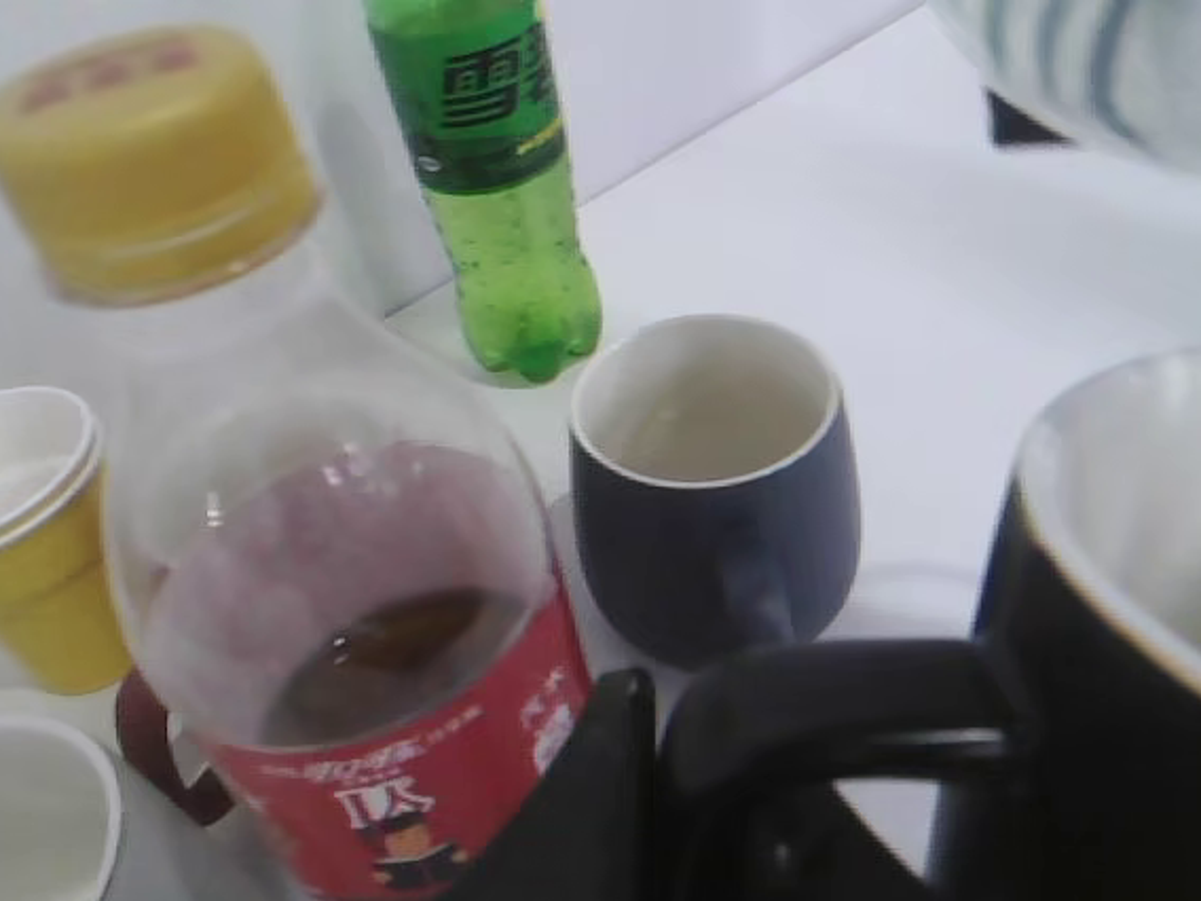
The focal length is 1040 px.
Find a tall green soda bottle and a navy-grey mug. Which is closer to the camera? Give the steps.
Tall green soda bottle: pixel (489, 191), depth ≈ 38.5 cm
Navy-grey mug: pixel (717, 498), depth ≈ 26.7 cm
Comparison: 26.7 < 38.5
Closer to the camera: navy-grey mug
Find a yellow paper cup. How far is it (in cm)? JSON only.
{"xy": [32, 540], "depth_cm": 30.8}
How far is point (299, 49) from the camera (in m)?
0.42
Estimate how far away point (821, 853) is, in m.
0.08
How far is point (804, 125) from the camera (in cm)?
57.6
